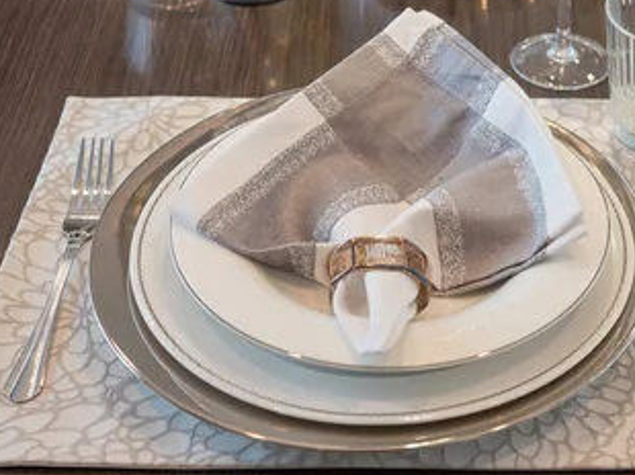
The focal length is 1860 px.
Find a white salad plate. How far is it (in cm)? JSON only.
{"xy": [359, 387], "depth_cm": 99.3}
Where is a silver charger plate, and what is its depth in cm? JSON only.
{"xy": [295, 428], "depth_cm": 98.0}
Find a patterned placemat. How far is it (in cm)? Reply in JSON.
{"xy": [543, 443], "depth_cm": 100.6}
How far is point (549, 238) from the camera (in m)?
1.03
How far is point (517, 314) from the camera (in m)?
1.00
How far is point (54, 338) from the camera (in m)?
1.07
